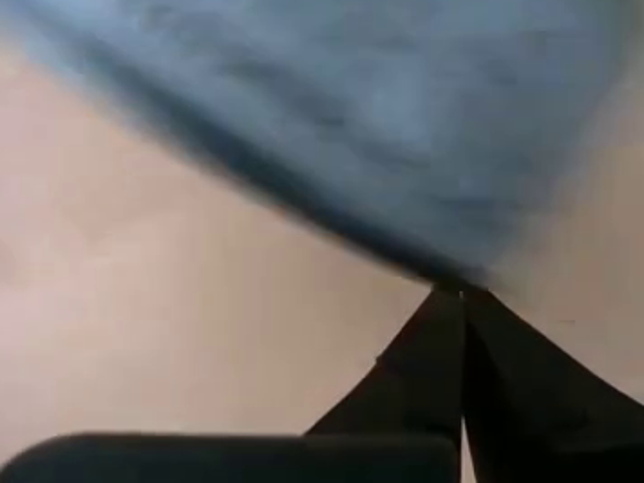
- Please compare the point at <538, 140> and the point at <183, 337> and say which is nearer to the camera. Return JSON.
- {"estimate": "point at <538, 140>"}
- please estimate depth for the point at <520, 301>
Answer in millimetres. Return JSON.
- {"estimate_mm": 122}
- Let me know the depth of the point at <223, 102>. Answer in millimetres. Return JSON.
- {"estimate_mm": 125}
